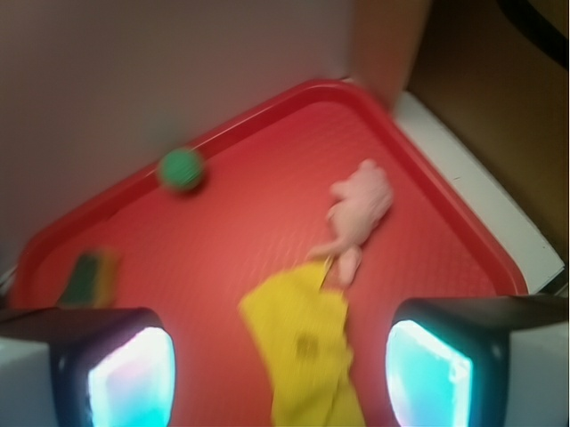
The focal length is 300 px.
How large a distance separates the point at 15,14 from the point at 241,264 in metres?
0.251

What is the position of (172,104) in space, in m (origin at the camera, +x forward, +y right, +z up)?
(0.279, -0.095, 0.109)

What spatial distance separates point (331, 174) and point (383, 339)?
0.505 ft

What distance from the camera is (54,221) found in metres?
0.322

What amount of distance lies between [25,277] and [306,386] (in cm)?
31.1

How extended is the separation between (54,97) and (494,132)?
1.232 ft

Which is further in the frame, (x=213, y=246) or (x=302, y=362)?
(x=213, y=246)

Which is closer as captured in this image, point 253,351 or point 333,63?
point 253,351

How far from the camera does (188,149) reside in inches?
11.69

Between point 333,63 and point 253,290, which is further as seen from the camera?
point 333,63

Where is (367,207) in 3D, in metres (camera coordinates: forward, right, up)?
(0.249, 0.082, 0.009)

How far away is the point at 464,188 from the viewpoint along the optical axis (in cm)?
26.6

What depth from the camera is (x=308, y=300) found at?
0.239 m

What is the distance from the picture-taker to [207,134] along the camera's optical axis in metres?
0.316

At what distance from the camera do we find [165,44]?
229 mm

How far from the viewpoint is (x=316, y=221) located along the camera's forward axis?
27.5cm

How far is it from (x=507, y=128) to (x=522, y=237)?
97 mm

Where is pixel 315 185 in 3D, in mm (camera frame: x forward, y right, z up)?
(286, 44, 31)

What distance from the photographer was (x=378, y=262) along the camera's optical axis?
0.834 ft

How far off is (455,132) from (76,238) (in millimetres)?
416

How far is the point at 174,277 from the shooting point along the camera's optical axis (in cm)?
27.9
